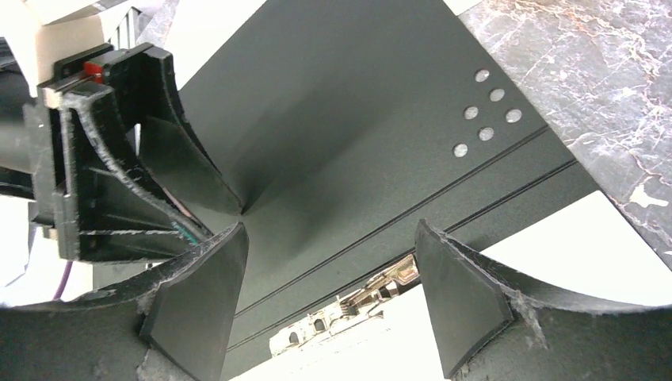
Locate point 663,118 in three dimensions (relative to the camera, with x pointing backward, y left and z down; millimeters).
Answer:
(-136, -131, -29)

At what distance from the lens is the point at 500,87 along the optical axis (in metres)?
0.176

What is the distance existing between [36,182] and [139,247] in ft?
0.198

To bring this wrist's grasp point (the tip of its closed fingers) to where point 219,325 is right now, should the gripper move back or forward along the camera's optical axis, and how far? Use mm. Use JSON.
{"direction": "back", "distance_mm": 39}

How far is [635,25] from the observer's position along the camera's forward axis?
0.148 m

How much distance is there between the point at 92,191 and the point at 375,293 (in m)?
0.158

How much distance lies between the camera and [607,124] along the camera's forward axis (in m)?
0.146

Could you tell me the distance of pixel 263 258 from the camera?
247mm

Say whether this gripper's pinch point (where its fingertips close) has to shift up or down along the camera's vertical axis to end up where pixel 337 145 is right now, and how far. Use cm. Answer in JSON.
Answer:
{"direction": "up", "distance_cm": 4.8}

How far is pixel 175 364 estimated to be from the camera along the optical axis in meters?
0.081

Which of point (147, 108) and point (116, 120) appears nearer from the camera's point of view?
point (116, 120)

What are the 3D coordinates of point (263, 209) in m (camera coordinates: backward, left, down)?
(-0.258, 0.053, 0.014)

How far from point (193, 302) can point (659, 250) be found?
0.165 m

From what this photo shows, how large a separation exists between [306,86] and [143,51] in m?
0.109

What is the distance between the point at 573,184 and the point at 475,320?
9.9 cm

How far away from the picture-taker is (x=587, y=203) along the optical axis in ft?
0.471

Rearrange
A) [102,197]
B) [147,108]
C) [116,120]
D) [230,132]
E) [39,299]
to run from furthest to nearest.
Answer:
[39,299]
[230,132]
[147,108]
[102,197]
[116,120]

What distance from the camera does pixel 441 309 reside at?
0.374 ft

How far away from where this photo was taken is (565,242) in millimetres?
145

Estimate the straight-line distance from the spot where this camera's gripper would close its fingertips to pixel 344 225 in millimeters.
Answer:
64

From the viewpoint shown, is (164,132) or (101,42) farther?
(164,132)

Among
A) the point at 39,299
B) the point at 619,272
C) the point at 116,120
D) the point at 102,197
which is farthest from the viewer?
the point at 39,299

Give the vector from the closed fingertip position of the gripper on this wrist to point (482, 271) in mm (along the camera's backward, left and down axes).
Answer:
(59, -41, 4)

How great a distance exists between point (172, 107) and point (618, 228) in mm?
243

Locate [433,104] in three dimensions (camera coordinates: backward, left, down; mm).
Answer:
(-196, -57, -50)

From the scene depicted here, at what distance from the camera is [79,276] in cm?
42.2
